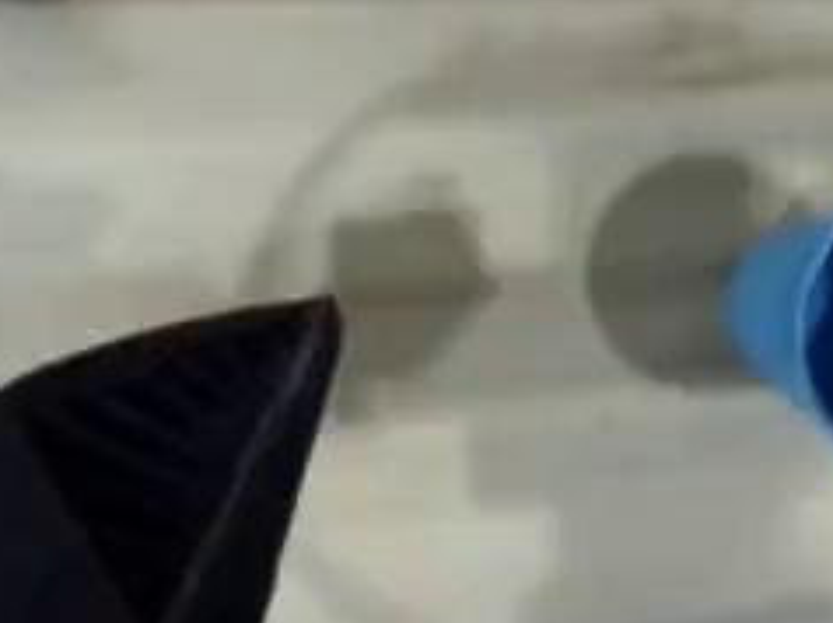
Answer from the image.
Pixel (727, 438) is 0 millimetres above the work surface.
